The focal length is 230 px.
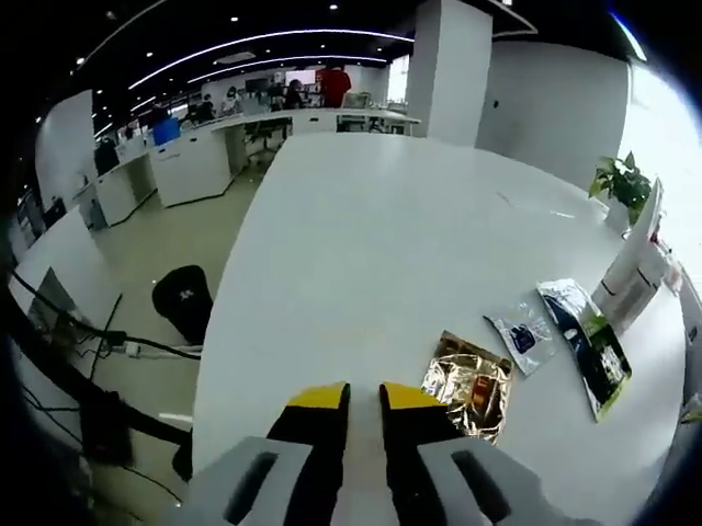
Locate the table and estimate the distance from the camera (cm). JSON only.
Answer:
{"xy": [362, 241], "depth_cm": 22.9}

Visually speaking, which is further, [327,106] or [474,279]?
[327,106]

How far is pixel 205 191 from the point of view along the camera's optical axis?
1.848m

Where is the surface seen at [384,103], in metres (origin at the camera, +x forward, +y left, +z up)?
(3.842, -0.470, 3.650)

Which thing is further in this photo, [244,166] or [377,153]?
[244,166]

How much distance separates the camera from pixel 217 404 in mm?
105

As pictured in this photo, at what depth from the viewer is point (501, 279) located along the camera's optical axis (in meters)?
0.204

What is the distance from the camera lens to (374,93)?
4004 millimetres

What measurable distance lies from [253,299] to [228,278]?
0.128 ft

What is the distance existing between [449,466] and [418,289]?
149mm

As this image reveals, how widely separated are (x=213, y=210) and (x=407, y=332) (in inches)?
85.78

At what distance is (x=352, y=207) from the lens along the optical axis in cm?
28.2

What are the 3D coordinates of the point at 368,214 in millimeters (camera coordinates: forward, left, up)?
(270, -7, 76)

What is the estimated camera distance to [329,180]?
34.7 cm

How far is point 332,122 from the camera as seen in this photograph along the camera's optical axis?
66.39 inches

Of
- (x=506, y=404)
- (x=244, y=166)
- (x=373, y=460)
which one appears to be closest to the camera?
(x=373, y=460)

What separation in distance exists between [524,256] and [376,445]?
0.267 metres

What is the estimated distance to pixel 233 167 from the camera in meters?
2.120
